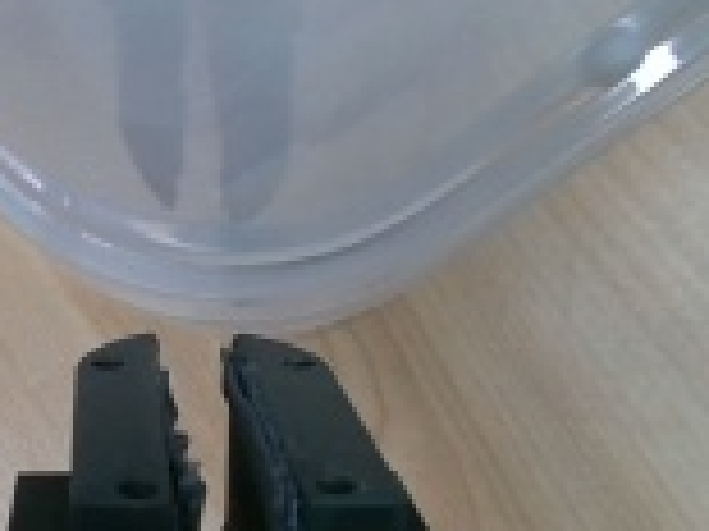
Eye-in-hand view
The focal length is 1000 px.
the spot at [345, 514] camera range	7.7 centimeters.
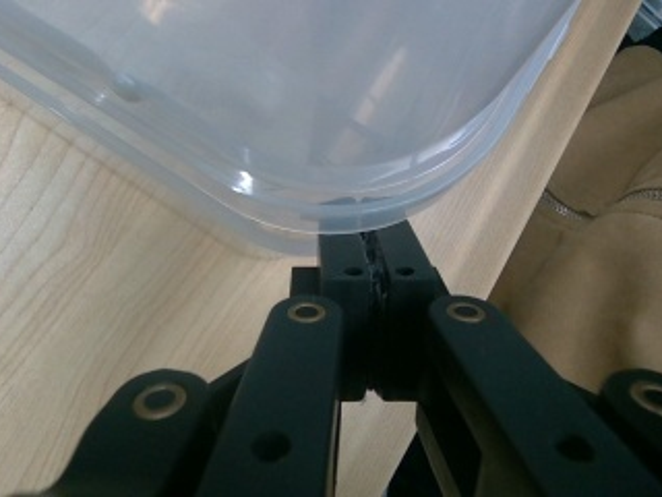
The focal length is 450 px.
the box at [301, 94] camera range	23.3 centimeters.
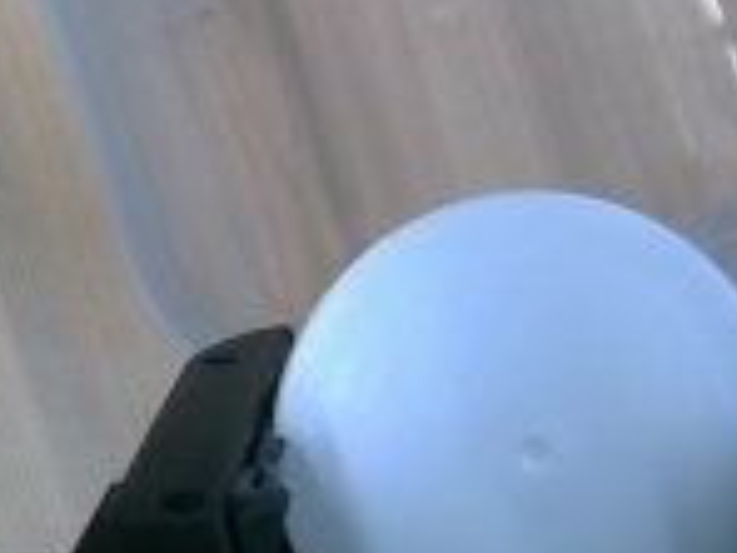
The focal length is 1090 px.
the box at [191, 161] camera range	27.3 centimeters.
